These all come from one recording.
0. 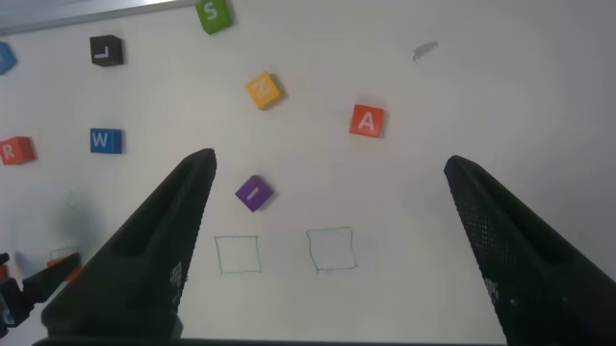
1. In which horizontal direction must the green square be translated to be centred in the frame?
right
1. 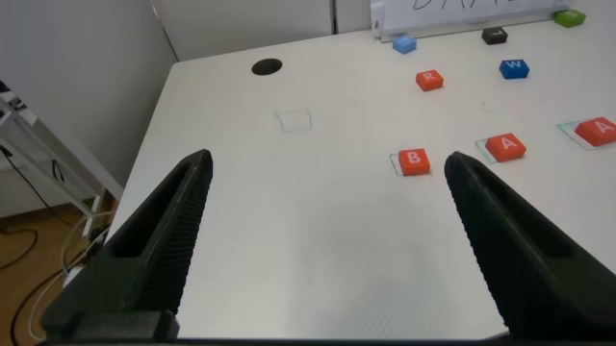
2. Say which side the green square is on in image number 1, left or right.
right
